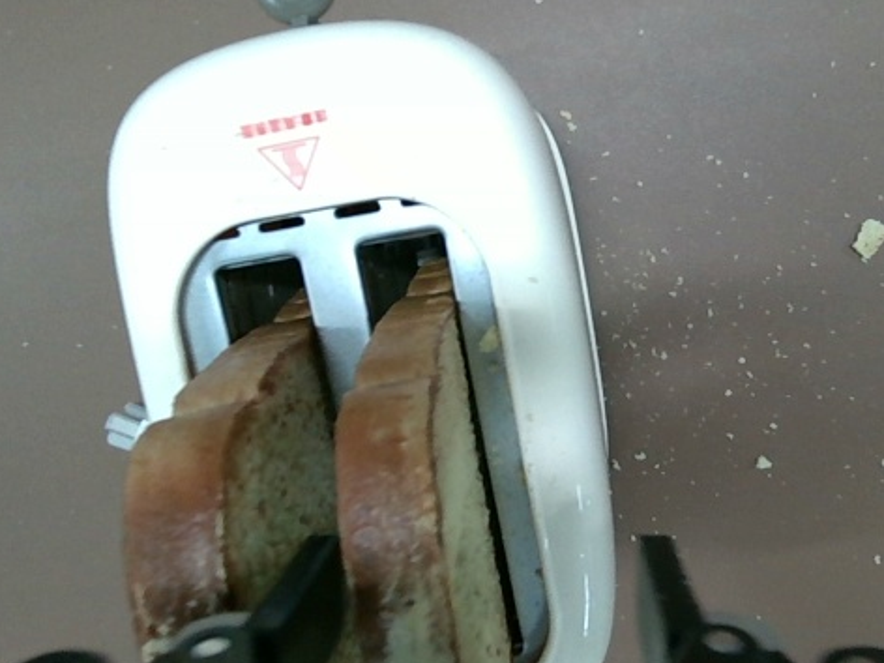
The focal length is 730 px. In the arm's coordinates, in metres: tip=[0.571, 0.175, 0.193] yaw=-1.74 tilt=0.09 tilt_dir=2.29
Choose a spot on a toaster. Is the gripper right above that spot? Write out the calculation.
Toaster: at (529, 210)
Spot straight below the gripper: (488, 567)
Error right in the image ≈ 0.007 m
Error up in the image ≈ 0.078 m
Image right, in the arm's axes = (cos(yaw), sin(yaw)) = (cos(-1.74), sin(-1.74)) = (-0.168, -0.986)
Image up, in the arm's axes = (-sin(yaw), cos(yaw)) = (0.986, -0.168)
Move = error right · image right + error up · image up = 0.007 · (-0.168, -0.986) + 0.078 · (0.986, -0.168) = (0.076, -0.020) m
Target = tip + move = (0.571, 0.175) + (0.076, -0.020) = (0.647, 0.155) m
Length of the move = √(0.076² + (-0.020)²) = 0.079 m
Lined up (within 0.02 m)? 0.079 ≥ 0.02, so no
